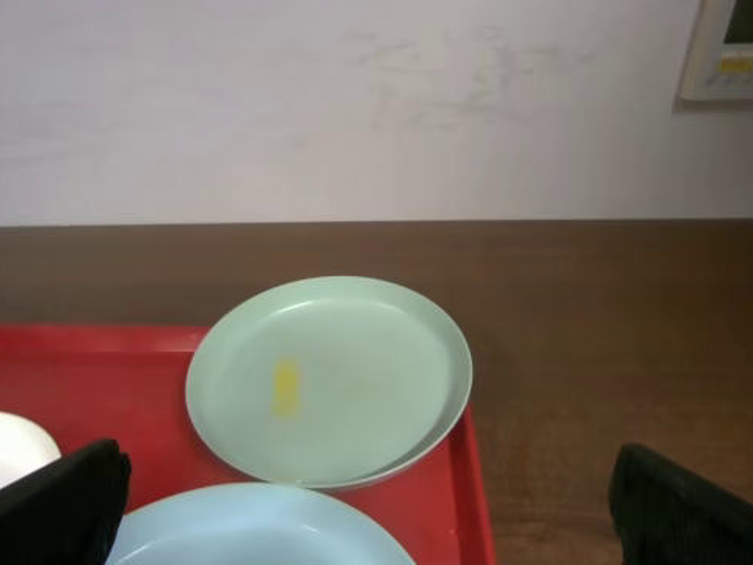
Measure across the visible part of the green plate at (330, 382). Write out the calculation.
Actual size ≈ 18.3 cm
Opposite edges: (187, 382), (469, 382)
Apparent size = 469 - 187 = 282 px
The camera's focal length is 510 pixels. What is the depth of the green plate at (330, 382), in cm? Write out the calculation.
Depth = focal length · actual size / apparent size = 510 · 18.3 / 282 = 33.1 cm
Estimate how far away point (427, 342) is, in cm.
36.7
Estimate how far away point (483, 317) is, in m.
0.435
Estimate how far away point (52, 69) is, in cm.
54.4
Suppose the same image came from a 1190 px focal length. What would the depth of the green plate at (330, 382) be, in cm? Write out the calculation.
Depth = focal length · actual size / apparent size = 1190 · 18.3 / 282 = 77.2 cm
